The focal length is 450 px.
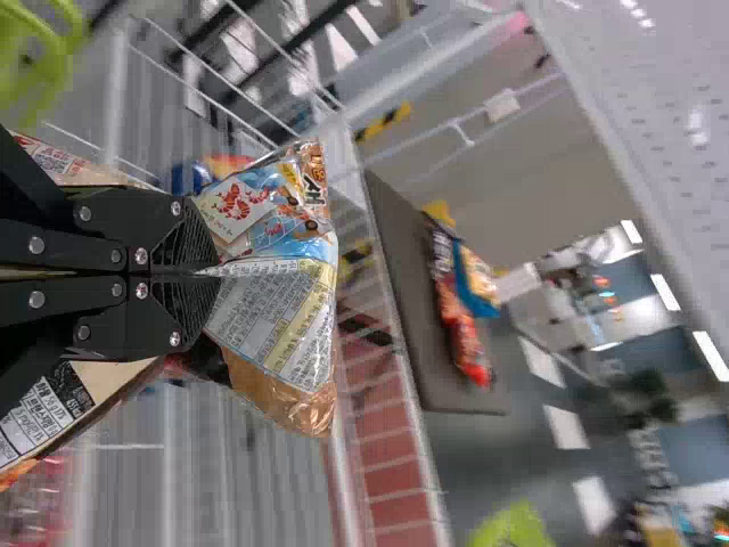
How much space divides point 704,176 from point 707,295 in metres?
0.10

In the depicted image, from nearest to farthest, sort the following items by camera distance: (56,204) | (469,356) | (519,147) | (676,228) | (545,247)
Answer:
(56,204) < (676,228) < (469,356) < (519,147) < (545,247)

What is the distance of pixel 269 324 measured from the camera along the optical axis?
0.595 feet

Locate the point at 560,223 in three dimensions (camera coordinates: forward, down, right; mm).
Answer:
(2075, -218, 887)

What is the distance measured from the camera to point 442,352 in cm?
130.3

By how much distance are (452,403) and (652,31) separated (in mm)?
999

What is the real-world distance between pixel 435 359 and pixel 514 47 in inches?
56.06

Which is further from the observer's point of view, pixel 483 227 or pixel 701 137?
pixel 483 227

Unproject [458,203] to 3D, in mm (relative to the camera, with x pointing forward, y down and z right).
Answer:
(1847, -278, 365)

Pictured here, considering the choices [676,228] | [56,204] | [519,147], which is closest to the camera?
[56,204]

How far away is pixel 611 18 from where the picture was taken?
16.82 inches

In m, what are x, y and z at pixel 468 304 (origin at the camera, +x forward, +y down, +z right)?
(1.588, 0.120, 0.350)

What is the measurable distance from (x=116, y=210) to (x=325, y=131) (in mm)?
516

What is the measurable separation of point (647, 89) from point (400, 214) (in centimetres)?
113.6

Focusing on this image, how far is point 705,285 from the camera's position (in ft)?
1.07

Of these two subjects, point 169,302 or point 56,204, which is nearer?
point 56,204

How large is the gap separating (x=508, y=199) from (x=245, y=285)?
5.896 ft

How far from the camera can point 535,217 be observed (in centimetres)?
199.0

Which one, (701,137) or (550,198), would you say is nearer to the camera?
(701,137)

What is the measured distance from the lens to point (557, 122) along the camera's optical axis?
167.2 centimetres

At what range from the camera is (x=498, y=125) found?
178.1 cm

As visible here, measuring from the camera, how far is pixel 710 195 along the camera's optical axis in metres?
0.34

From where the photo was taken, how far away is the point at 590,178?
1.81 m
